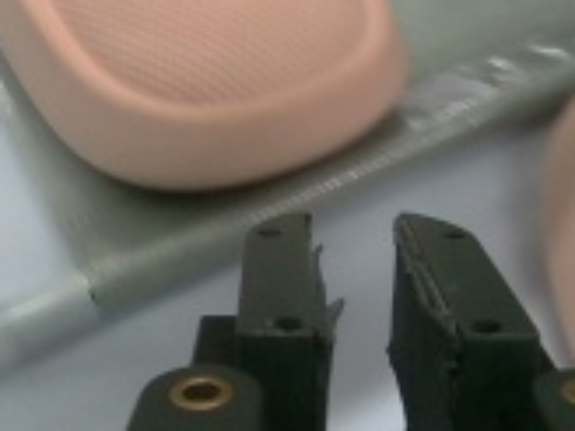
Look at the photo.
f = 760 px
I'd like the distance from the camera to the surface at 436,106. In mm, please. 195
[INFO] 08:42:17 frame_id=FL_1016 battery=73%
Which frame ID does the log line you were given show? FL_1016
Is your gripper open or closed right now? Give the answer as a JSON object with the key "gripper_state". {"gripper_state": "open"}
Could you estimate how far the pink slipper at pixel 177,19 is from the camera? In mm, please. 169
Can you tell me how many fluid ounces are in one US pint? There are 16 US fluid ounces in one US pint.
How far off is the surface at 184,317 from whoever took this picture? In mm, please. 165
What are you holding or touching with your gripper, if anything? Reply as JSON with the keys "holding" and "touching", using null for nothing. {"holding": null, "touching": null}
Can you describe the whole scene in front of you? Two dark gripper fingers reach in from the bottom of the view over a pale surface. Above them is a rounded pink object with a textured inner area, which looks like the end of a slipper, resting on a greyish-green sheet with a shiny, plastic-like edge. Part of another pink object shows at the right edge.
